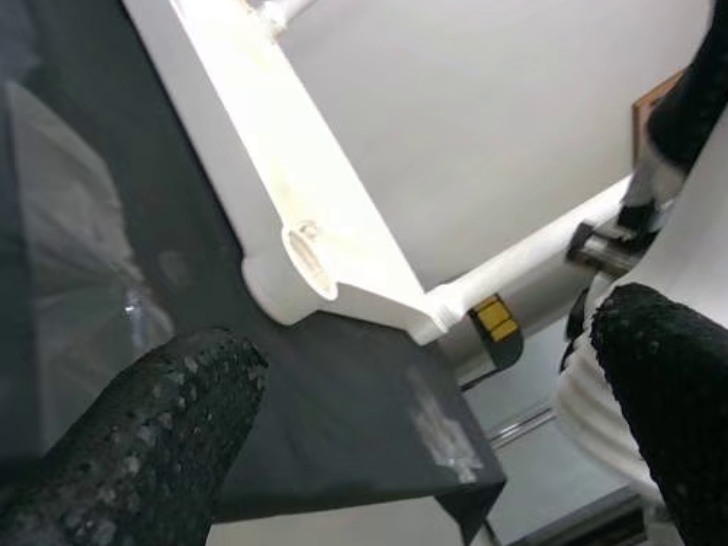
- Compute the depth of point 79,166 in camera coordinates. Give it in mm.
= 287
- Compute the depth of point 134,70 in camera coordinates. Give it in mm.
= 416
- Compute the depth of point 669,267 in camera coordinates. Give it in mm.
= 148
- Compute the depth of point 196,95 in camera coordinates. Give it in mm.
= 429
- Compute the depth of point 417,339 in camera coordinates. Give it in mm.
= 734
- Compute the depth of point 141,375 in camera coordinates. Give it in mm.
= 77
